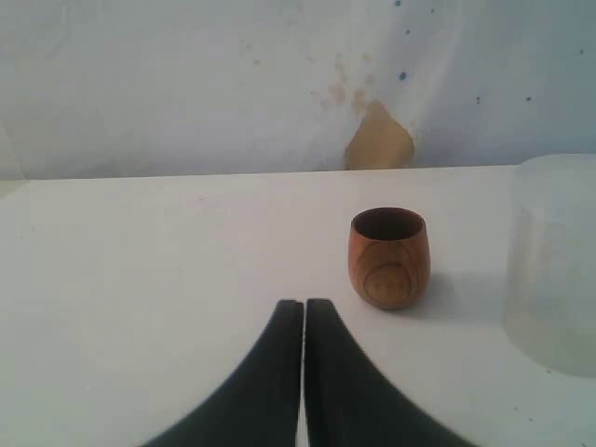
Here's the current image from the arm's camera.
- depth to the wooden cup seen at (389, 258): 39 centimeters
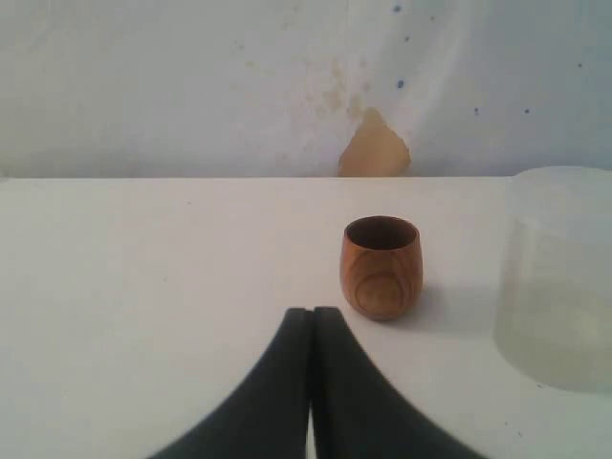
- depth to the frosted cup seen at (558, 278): 32 centimeters
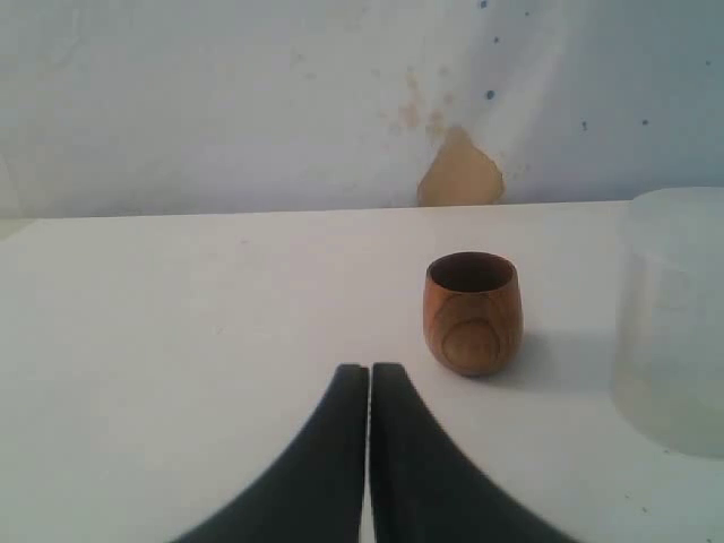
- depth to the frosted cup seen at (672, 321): 44 centimeters
